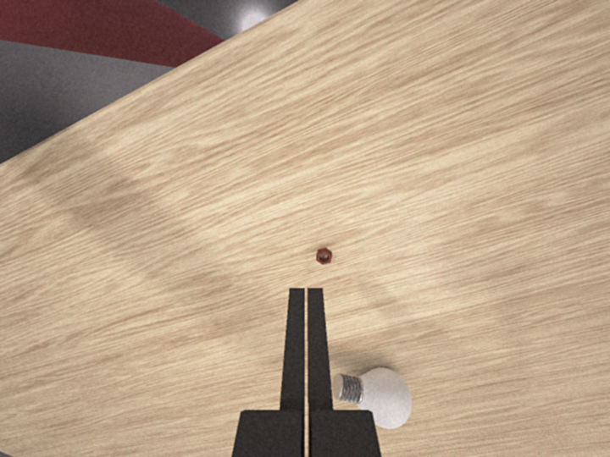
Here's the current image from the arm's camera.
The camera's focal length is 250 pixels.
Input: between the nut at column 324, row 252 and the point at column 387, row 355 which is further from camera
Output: point at column 387, row 355
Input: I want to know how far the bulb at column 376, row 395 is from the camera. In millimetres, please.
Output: 260
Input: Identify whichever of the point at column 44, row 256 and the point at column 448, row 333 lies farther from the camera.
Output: point at column 448, row 333
